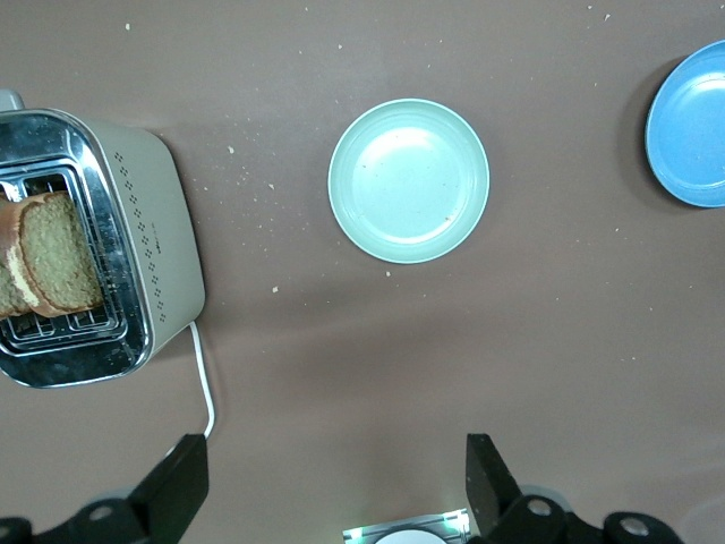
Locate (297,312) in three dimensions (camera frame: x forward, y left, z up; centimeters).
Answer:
(59.7, 9.3, -4.8)

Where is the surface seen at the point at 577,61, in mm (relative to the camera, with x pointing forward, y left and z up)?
(539, -262, 266)

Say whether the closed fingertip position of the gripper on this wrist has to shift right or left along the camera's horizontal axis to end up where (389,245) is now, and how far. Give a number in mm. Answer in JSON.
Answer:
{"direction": "right", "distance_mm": 40}

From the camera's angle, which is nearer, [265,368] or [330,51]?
[330,51]

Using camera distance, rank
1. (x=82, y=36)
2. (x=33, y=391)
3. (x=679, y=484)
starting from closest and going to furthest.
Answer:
1. (x=82, y=36)
2. (x=33, y=391)
3. (x=679, y=484)

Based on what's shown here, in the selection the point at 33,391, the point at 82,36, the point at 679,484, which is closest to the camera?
the point at 82,36

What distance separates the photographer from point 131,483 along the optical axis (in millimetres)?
645

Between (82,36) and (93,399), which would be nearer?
(82,36)

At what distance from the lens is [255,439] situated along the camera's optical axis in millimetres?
637

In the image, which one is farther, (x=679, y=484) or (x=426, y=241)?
(x=679, y=484)

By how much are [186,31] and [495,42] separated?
372mm

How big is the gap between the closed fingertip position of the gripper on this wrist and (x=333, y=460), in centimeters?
53.1

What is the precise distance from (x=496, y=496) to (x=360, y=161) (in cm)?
48.4

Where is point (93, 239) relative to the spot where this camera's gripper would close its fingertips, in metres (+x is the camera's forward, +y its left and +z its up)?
(0.221, 0.231, 0.095)

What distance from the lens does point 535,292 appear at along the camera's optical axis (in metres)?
0.603

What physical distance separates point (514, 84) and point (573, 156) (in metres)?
0.120

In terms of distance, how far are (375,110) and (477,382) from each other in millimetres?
395

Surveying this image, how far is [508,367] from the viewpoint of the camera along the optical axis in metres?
0.626

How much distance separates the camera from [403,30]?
525mm

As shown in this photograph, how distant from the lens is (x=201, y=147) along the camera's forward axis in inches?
21.48

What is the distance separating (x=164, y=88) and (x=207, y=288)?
0.252 m

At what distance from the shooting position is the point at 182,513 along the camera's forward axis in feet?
0.429

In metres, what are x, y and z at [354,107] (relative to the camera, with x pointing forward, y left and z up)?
(0.542, 0.015, 0.210)

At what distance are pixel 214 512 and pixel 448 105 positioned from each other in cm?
67.2

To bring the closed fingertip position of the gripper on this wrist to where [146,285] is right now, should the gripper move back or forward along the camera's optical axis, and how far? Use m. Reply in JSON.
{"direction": "forward", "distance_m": 0.250}

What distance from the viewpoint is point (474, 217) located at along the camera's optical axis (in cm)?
56.0

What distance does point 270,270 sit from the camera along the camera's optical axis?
583 mm
